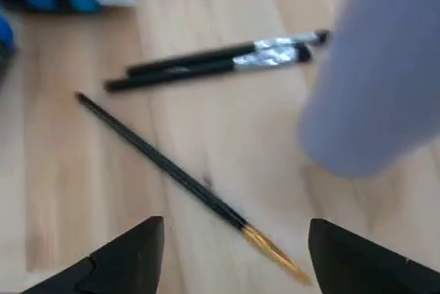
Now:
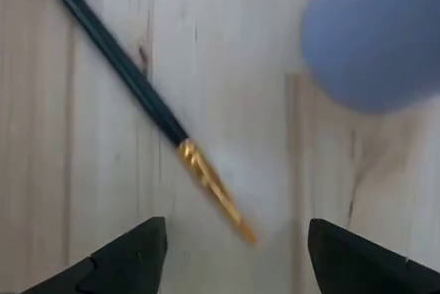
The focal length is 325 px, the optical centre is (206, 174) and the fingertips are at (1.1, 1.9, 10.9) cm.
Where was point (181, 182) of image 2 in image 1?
[250, 253]
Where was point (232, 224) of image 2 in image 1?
[292, 273]
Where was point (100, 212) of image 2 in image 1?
[205, 290]
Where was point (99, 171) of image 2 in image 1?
[197, 259]
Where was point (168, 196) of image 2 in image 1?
[244, 264]
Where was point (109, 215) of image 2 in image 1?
[211, 291]
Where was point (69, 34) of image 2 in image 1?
[160, 177]
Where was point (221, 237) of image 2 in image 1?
[287, 284]
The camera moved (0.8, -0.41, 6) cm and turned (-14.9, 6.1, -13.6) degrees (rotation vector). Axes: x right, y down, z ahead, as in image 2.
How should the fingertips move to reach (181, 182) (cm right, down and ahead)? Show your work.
Same point in image 1: (250, 253)
Lens distortion: small
With the camera's turn undone = (250, 253) rotated by (14.9, -6.1, 13.6) degrees = (205, 171)
Shift in x = 205 - 181 = 24 px
Pixels from centre = 205 - 206 = -1 px
Depth = (focal length * move right - pixels from centre * move ahead) / shift = (325 * 0.8 - (-1) * 6) / 24 = (260 - (-6)) / 24 = 266 / 24 = 11.1 cm
Right of the camera = (x - centre x) * depth / focal length = (181 - 206) * 11.1 / 325 = -0.9 cm
Down from the camera = (y - centre y) * depth / focal length = (182 - 174) * 11.1 / 325 = 0.3 cm
From the fingertips = (right, down, depth) - fingertips = (-0.9, 0.3, 11.1) - (1.1, 1.9, 10.9) = (-2.0, -1.6, 0.2) cm
Would the fingertips close on that exact spot? maybe
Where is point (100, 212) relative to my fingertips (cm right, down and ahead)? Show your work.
Same point in image 1: (205, 290)
Lens distortion: small
With the camera's turn undone = (205, 290) rotated by (14.9, -6.1, 13.6) degrees = (155, 195)
Shift in x = 155 - 100 = 55 px
Pixels from centre = 155 - 206 = -51 px
Depth = (focal length * move right - pixels from centre * move ahead) / shift = (325 * 0.8 - (-51) * 6) / 55 = (260 - (-306)) / 55 = 566 / 55 = 10.3 cm
Right of the camera = (x - centre x) * depth / focal length = (100 - 206) * 10.3 / 325 = -3.4 cm
Down from the camera = (y - centre y) * depth / focal length = (212 - 174) * 10.3 / 325 = 1.2 cm
From the fingertips = (right, down, depth) - fingertips = (-3.4, 1.2, 10.3) - (1.1, 1.9, 10.9) = (-4.5, -0.7, -0.6) cm
Would the fingertips close on that exact spot? maybe
